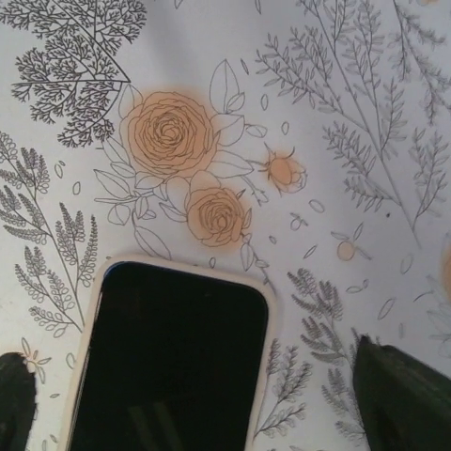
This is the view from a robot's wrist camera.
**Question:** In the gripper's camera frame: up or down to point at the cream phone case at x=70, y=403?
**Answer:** Down.

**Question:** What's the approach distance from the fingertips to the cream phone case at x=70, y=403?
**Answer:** Approx. 0.042 metres.

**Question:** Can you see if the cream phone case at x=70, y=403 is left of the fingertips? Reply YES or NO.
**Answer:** YES.

